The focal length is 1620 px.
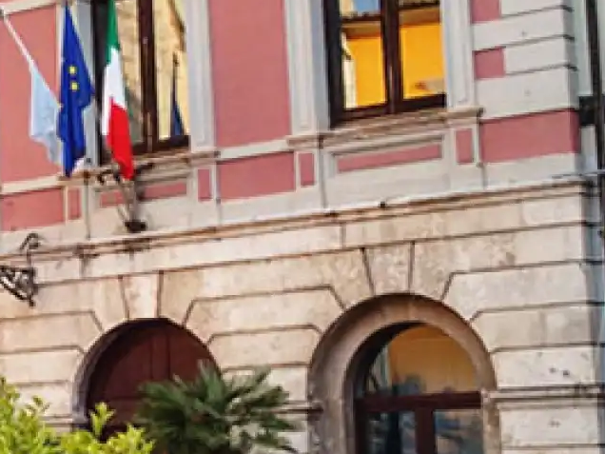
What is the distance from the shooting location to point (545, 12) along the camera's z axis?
12.0 meters

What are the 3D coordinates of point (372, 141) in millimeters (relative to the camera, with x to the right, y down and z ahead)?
(541, -664, 12677)

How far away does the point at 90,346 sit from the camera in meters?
13.8

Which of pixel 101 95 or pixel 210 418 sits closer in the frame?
pixel 210 418

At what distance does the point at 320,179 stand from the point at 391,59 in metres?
1.09

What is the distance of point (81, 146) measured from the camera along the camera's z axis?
1365cm

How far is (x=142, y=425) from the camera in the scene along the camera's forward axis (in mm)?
12080

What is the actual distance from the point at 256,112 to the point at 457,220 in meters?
2.07

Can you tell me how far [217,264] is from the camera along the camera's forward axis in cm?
1323

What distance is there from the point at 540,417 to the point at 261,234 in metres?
2.78

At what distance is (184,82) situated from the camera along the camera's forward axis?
13.9m

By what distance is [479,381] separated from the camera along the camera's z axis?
12176 millimetres

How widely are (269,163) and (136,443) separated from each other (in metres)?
5.15

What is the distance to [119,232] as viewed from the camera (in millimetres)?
13818

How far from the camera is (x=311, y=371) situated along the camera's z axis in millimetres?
12678

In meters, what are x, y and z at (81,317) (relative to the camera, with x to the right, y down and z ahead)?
(-1.91, 0.78, 13.89)

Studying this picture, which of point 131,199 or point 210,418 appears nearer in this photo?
point 210,418

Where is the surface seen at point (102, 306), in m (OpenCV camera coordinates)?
(-1.72, 0.68, 13.77)

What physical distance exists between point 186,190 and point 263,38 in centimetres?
143

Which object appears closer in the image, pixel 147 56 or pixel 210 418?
pixel 210 418

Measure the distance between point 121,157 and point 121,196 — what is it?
26.4 inches
